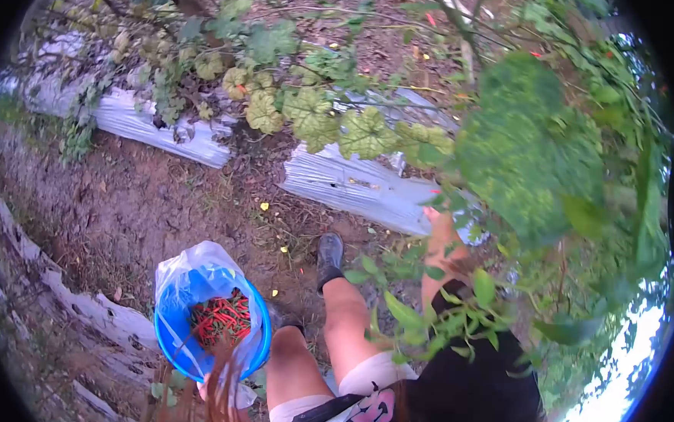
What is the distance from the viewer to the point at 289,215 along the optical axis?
0.916 m

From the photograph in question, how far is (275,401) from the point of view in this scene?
1.388 ft

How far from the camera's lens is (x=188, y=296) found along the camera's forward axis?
409 millimetres

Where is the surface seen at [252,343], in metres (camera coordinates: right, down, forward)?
(-0.172, 0.274, 0.406)

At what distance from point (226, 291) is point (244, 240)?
472 millimetres

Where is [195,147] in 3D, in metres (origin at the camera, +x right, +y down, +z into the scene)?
(-0.530, -0.239, 0.744)

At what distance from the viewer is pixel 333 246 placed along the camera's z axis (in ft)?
3.216

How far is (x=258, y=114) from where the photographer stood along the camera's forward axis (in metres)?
0.422

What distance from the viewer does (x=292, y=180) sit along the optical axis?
2.822 ft

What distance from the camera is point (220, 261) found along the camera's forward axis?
418 millimetres

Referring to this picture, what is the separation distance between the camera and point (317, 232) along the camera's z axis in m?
0.957

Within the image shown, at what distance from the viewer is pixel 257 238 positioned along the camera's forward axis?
0.938 metres

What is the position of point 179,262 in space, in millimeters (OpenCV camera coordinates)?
(-275, 91, 336)

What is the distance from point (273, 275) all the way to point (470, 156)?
98.3 cm

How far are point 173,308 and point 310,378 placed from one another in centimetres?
37.9
